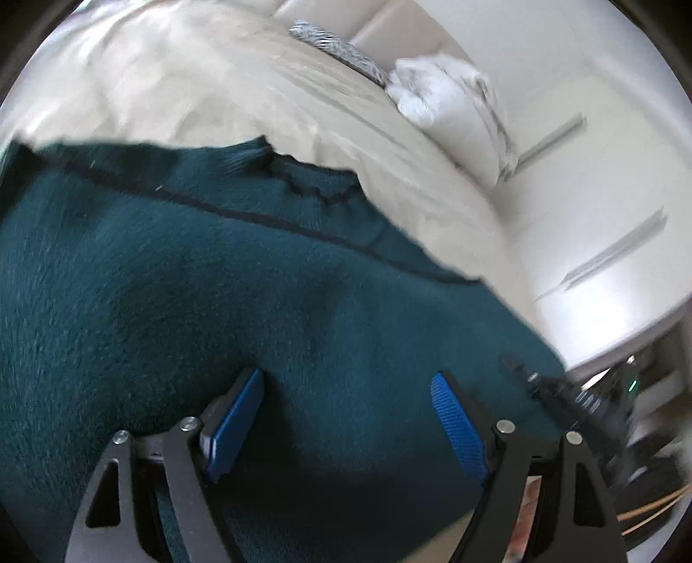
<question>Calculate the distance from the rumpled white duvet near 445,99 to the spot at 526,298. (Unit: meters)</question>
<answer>roughly 0.775 m</answer>
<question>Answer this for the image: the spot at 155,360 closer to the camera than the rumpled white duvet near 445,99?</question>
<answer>yes</answer>
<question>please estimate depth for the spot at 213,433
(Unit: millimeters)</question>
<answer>Roughly 65 mm from the viewpoint.</answer>
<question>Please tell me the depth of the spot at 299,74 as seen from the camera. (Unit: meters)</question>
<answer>Close to 0.391 m.</answer>
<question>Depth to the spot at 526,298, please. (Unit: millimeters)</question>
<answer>686 mm from the camera.</answer>
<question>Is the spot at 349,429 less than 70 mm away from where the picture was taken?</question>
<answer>no</answer>
